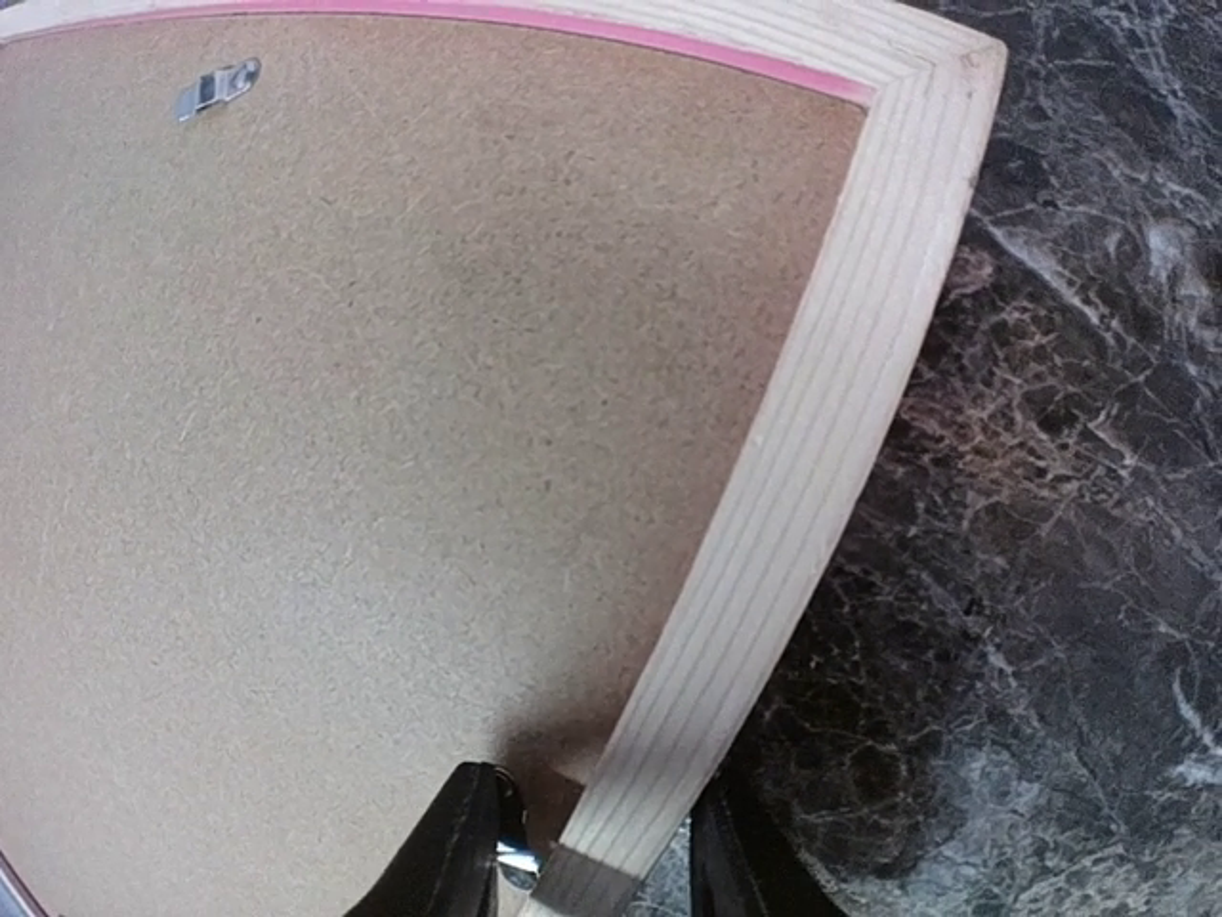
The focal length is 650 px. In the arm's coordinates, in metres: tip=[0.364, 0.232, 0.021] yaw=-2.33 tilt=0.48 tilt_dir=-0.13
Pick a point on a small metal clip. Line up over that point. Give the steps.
Small metal clip: pixel (218, 86)
Where the gripper would land: (596, 791)
Offset right in the picture ≈ -0.082 m
Offset up in the picture ≈ 0.130 m
Picture right, in the arm's axes = (cos(yaw), sin(yaw)) = (cos(-2.33), sin(-2.33)) = (-0.688, -0.725)
Picture up, in the arm's axes = (-sin(yaw), cos(yaw)) = (0.725, -0.688)
Move = offset right * picture right + offset up * picture up = -0.082 * (-0.688, -0.725) + 0.130 * (0.725, -0.688) = (0.151, -0.030) m
Target = tip + move = (0.364, 0.232) + (0.151, -0.030) = (0.515, 0.202) m
Length of the move = sqrt(0.151^2 + (-0.030)^2) = 0.154 m
Already lined up (within 0.02 m)? 0.154 >= 0.02, so no
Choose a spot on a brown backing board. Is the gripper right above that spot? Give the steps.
Brown backing board: pixel (388, 354)
Where the gripper would land: (596, 791)
Offset right in the picture ≈ -0.033 m
Offset up in the picture ≈ 0.068 m
Picture right, in the arm's axes = (cos(yaw), sin(yaw)) = (cos(-2.33), sin(-2.33)) = (-0.688, -0.725)
Picture up, in the arm's axes = (-sin(yaw), cos(yaw)) = (0.725, -0.688)
Move = offset right * picture right + offset up * picture up = -0.033 * (-0.688, -0.725) + 0.068 * (0.725, -0.688) = (0.072, -0.023) m
Target = tip + move = (0.364, 0.232) + (0.072, -0.023) = (0.436, 0.209) m
Length of the move = sqrt(0.072^2 + (-0.023)^2) = 0.076 m
Lined up (within 0.02 m)? 0.076 >= 0.02, so no
